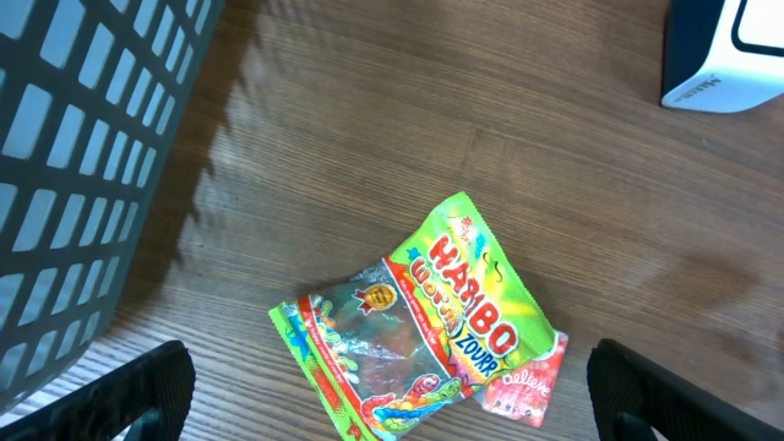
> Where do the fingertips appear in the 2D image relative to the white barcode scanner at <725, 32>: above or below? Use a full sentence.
The fingertips appear below the white barcode scanner at <725, 32> in the 2D image.
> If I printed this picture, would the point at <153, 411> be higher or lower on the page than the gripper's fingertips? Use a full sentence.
The point at <153, 411> is lower in the picture.
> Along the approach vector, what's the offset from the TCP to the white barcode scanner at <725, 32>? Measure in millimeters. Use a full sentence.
Along the tool axis, the white barcode scanner at <725, 32> sits beyond the tool tip by 257 millimeters.
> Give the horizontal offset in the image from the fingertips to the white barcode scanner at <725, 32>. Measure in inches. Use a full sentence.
Measured sideways from the fingers, the position of the white barcode scanner at <725, 32> is 9.8 inches right.
